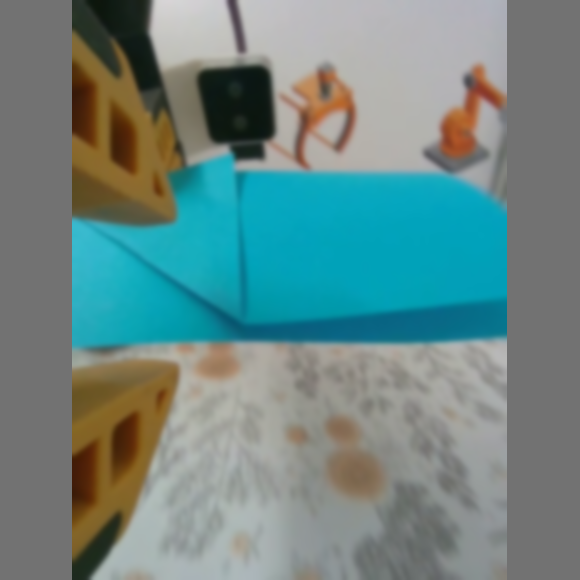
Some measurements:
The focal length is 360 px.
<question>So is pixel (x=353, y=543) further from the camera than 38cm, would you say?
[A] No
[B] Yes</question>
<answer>A</answer>
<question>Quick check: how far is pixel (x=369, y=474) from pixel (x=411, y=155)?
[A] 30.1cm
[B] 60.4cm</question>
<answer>B</answer>
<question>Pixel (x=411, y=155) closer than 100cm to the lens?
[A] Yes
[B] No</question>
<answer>A</answer>
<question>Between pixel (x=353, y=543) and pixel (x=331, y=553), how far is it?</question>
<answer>1.4cm</answer>
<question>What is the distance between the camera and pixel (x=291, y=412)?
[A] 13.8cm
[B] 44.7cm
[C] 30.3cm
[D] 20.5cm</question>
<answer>C</answer>
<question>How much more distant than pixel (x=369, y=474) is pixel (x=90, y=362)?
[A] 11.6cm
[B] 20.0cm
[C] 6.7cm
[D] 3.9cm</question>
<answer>A</answer>
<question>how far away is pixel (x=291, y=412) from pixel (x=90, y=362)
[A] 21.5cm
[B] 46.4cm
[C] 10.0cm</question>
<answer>A</answer>
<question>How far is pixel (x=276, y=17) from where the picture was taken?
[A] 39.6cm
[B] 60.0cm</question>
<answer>B</answer>
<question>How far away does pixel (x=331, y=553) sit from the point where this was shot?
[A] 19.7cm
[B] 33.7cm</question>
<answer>A</answer>
